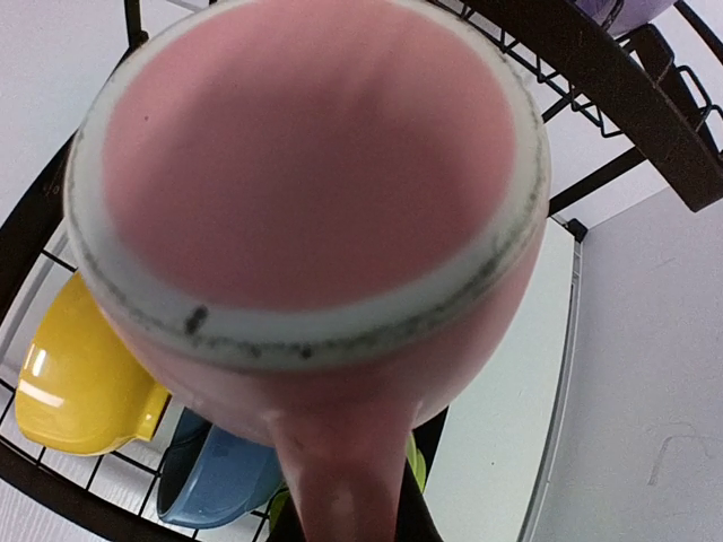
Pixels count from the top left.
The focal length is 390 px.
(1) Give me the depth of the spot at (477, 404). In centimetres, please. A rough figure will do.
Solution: Its depth is about 31 cm.
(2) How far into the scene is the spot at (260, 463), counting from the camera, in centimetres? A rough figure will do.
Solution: That's 14 cm.
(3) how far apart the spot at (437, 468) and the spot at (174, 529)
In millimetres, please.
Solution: Roughly 201 mm.
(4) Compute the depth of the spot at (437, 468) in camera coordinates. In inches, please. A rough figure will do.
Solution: Approximately 11 in.
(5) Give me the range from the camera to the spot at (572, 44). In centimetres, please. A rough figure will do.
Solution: 6 cm from the camera.
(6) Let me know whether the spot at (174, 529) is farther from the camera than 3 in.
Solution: yep
